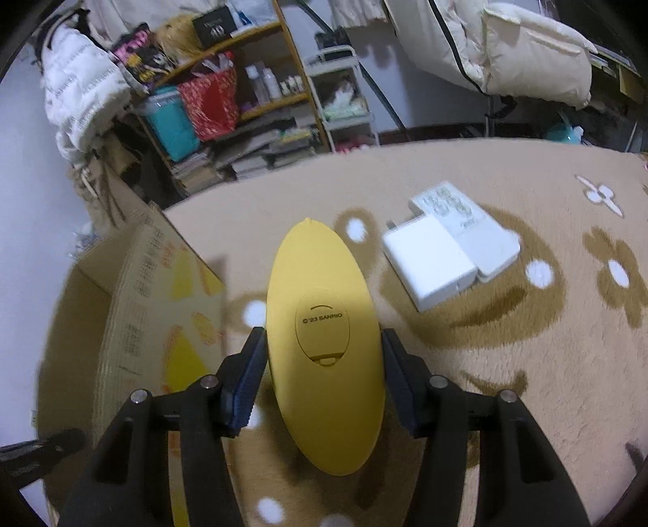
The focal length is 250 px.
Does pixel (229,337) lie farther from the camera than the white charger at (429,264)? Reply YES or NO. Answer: YES
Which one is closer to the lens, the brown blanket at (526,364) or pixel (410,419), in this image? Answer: pixel (410,419)
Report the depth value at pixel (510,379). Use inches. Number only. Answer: 4.7
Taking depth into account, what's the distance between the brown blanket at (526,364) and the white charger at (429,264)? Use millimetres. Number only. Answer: 105
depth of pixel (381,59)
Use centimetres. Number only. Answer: 82.0
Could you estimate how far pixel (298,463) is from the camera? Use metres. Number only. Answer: 0.127
